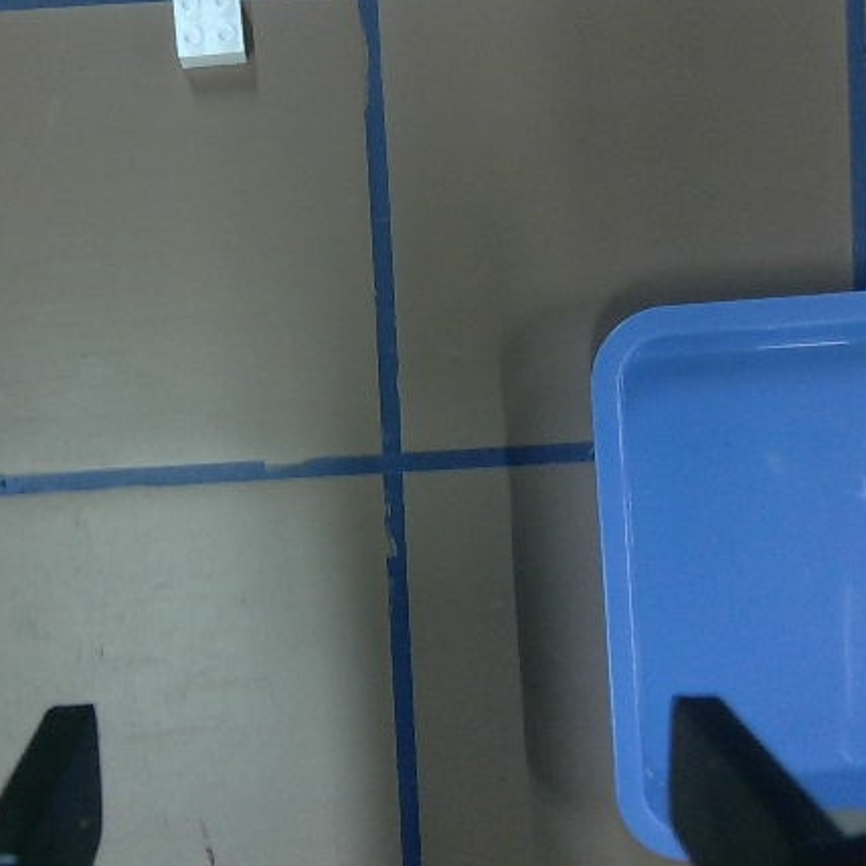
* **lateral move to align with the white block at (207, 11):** Left 2.4 inches
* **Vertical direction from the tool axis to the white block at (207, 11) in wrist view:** Up
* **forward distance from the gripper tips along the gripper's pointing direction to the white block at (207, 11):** 12.4 inches
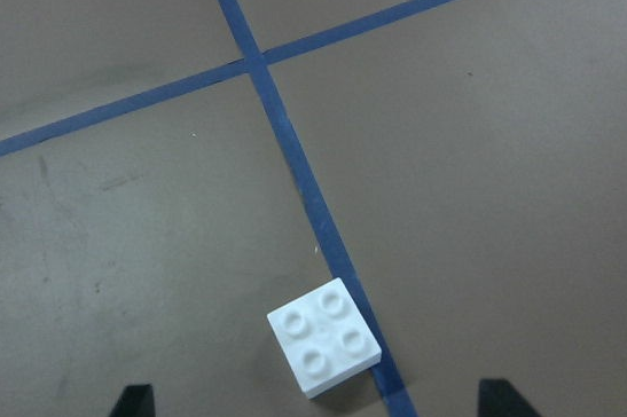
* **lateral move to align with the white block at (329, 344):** Right 0.3 inches
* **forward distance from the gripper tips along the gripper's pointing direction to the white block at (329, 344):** 1.3 inches
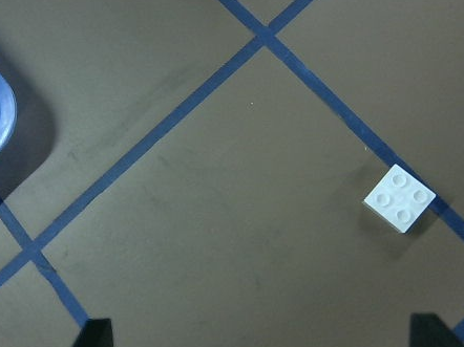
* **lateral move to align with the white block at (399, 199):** Right 3.9 inches
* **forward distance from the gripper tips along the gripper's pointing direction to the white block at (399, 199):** 5.8 inches
